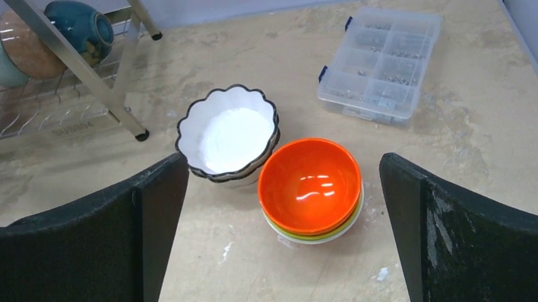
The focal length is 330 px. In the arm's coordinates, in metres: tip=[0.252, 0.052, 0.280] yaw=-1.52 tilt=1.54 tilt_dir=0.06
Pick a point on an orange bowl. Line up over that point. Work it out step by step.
Orange bowl: at (308, 177)
Where the gripper would land: (337, 283)
Offset right in the picture ≈ -0.021 m
Offset up in the picture ≈ 0.106 m
Picture right, in the arm's axes = (cos(yaw), sin(yaw)) = (cos(-1.52), sin(-1.52)) = (0.051, -0.999)
Picture up, in the arm's axes = (-sin(yaw), cos(yaw)) = (0.999, 0.051)
Move = offset right × picture right + offset up × picture up = -0.021 × (0.051, -0.999) + 0.106 × (0.999, 0.051) = (0.105, 0.026) m
Target = tip + move = (0.252, 0.052) + (0.105, 0.026) = (0.357, 0.078) m
Distance to move = √(0.105² + 0.026²) = 0.108 m
Already lined up (within 0.02 m)? 0.108 ≥ 0.02, so no
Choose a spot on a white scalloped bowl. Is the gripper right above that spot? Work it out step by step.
White scalloped bowl: at (237, 97)
Where the gripper would land: (337, 283)
Offset right in the picture ≈ -0.120 m
Offset up in the picture ≈ 0.242 m
Picture right, in the arm's axes = (cos(yaw), sin(yaw)) = (cos(-1.52), sin(-1.52)) = (0.051, -0.999)
Picture up, in the arm's axes = (-sin(yaw), cos(yaw)) = (0.999, 0.051)
Move = offset right × picture right + offset up × picture up = -0.120 × (0.051, -0.999) + 0.242 × (0.999, 0.051) = (0.236, 0.132) m
Target = tip + move = (0.252, 0.052) + (0.236, 0.132) = (0.488, 0.184) m
Distance to move = √(0.236² + 0.132²) = 0.270 m
Lined up (within 0.02 m)? 0.270 ≥ 0.02, so no
